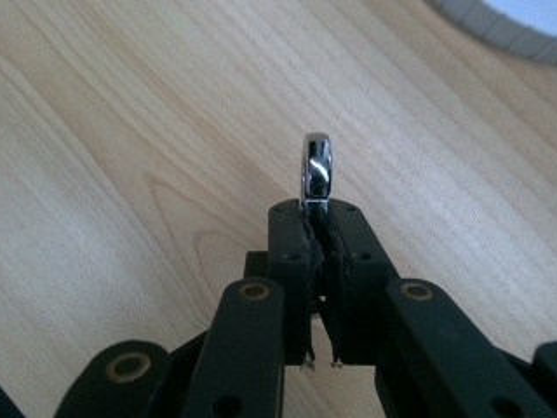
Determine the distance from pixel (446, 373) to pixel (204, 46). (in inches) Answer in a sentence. Pixel (446, 373) and pixel (204, 46) are 5.7 inches apart.
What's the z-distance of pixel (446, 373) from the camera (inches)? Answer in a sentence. The z-distance from the camera to pixel (446, 373) is 2.1 inches.
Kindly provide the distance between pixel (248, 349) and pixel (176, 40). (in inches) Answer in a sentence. Pixel (176, 40) lies at a distance from pixel (248, 349) of about 5.4 inches.
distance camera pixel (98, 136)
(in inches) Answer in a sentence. Seen from the camera, pixel (98, 136) lies at a depth of 6.0 inches.
